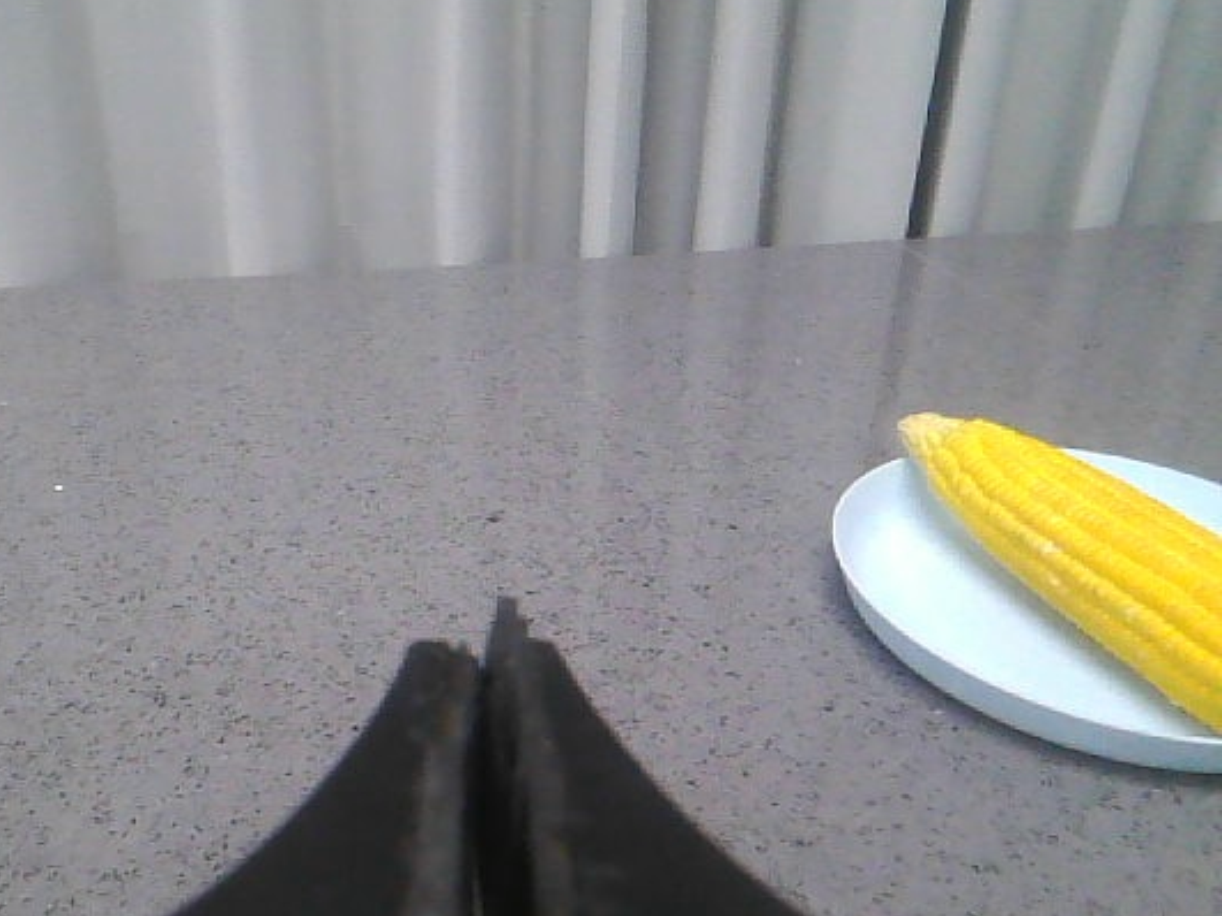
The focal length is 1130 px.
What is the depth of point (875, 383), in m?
0.592
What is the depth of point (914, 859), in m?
0.307
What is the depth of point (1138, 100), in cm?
80.4
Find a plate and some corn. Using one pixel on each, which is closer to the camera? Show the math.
Plate: pixel (928, 590), depth ≈ 41.3 cm
Corn: pixel (1117, 560), depth ≈ 36.2 cm
Compare the depths: 36.2 < 41.3
Closer to the camera: corn
